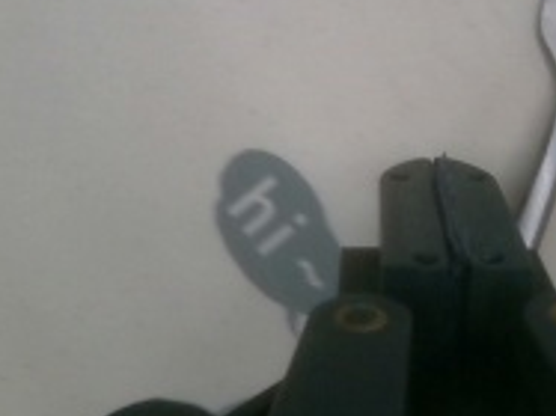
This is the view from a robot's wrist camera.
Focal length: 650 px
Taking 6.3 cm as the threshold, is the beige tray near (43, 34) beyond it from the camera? yes
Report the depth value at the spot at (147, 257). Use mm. ~121 mm
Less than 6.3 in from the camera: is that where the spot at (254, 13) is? yes
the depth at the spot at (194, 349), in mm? ~119 mm
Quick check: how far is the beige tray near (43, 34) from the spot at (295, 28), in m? ~0.048 m
